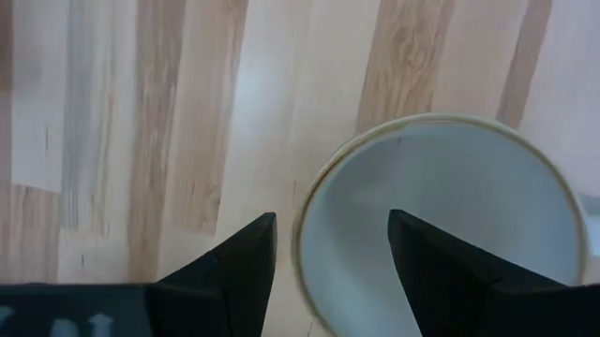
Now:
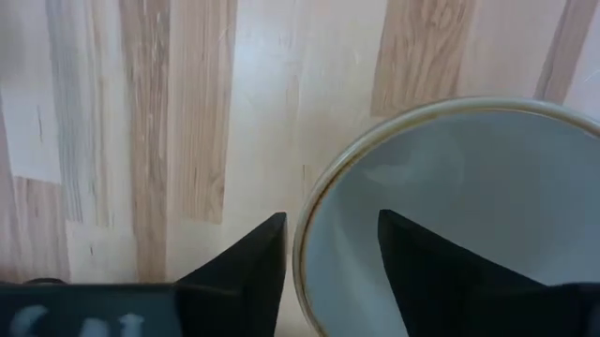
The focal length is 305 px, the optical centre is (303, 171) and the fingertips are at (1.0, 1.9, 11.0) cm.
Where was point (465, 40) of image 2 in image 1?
[436, 77]
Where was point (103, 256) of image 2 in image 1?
[94, 265]
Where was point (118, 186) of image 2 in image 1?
[117, 196]
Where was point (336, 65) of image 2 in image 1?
[326, 95]
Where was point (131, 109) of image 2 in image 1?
[138, 126]
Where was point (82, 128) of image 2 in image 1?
[88, 141]
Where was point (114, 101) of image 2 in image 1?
[122, 117]
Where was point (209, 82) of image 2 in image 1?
[212, 105]
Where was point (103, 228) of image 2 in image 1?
[97, 236]
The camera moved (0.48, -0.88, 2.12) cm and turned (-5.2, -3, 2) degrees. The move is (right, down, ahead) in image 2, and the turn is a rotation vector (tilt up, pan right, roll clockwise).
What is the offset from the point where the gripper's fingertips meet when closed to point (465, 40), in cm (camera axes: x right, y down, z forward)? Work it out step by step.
In image 1: (436, 77)
Lens distortion: small
With the camera's turn undone = (436, 77) rotated by (5.2, 3, -2) degrees = (456, 38)
Shift in x = 456 - 465 = -9 px, too small to triangulate
Estimated depth ≈ 17.3 cm
Right of the camera = (x - centre x) · depth / focal length = (465 - 303) · 17.3 / 305 = 9.2 cm
Down from the camera = (y - centre y) · depth / focal length = (40 - 171) · 17.3 / 305 = -7.4 cm
From the fingertips = (right, down, depth) - fingertips = (9.2, -7.4, 17.3) - (1.0, 1.9, 11.0) = (8.2, -9.3, 6.3) cm
Is that point where the fingertips would close? no
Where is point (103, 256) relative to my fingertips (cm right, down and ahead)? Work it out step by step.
In image 1: (94, 265)
Lens distortion: small
With the camera's turn undone = (94, 265) rotated by (5.2, 3, -2) degrees = (124, 239)
Shift in x = 124 - 103 = 21 px
Pixels from centre = 124 - 303 = -179 px
Depth = (focal length · move right - pixels from centre · move ahead) / shift = (305 · 0.48 - (-179) · 2.12) / 21 = (146.4 - (-379.48)) / 21 = 525.88 / 21 = 25.0 cm
Right of the camera ≈ -16.6 cm
Down from the camera ≈ 7.1 cm
From the fingertips = (right, down, depth) - fingertips = (-16.6, 7.1, 25.0) - (1.0, 1.9, 11.0) = (-17.6, 5.2, 14.0) cm
Is that point where the fingertips would close? no
